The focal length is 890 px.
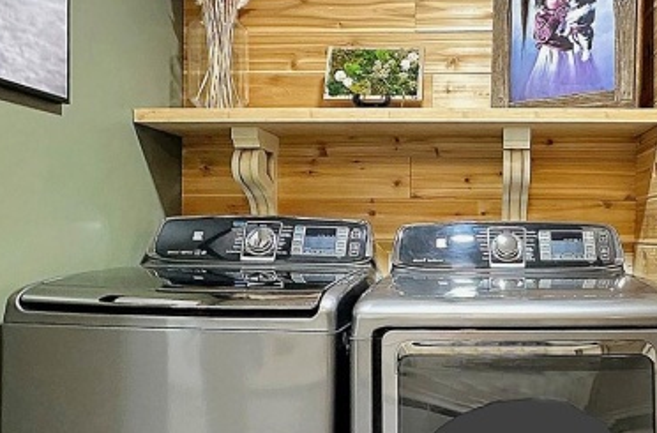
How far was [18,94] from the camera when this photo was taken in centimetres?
186

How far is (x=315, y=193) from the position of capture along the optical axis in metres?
2.74

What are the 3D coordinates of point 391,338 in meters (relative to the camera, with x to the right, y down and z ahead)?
(0.12, 0.23, 1.66)

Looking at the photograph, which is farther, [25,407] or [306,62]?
[306,62]

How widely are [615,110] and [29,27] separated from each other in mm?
1433

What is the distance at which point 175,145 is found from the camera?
2.76 m

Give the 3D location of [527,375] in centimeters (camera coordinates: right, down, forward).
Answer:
(37, 30, 164)

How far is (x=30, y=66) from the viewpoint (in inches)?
73.1

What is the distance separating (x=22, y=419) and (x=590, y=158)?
5.83 ft

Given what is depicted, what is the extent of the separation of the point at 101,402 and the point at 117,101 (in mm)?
919

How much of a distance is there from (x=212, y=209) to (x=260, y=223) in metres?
0.49

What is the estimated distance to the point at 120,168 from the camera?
235cm

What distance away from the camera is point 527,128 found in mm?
2392

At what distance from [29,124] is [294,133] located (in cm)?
93

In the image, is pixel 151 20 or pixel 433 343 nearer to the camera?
pixel 433 343

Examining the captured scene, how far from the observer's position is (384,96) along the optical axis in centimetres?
260

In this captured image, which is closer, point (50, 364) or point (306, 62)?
point (50, 364)

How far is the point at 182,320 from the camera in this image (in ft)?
5.53

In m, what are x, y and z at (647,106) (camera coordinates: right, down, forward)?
(0.89, -0.30, 2.49)

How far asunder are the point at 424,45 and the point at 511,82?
11.6 inches

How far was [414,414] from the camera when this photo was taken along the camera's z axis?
1655mm
